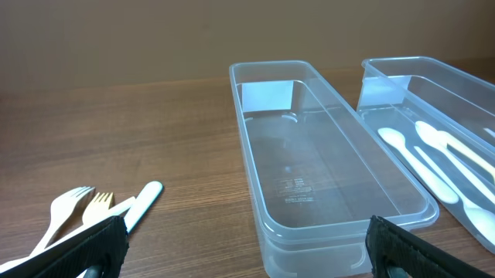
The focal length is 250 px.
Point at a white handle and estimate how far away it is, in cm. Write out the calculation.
Position in the image: (442, 191)
Opposite edges: (400, 149), (453, 202)
Size in the image = sqrt((453 - 400)**2 + (202 - 149)**2) = 75 px
Real size ~ 9.8 cm
Depth = focal length * real size / size in the image = 250 * 9.8 / 75 = 32.7 cm
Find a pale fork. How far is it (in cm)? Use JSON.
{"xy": [64, 204], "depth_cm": 28.7}
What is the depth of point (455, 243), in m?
0.259
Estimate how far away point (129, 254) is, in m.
0.252
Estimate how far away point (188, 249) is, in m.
0.256
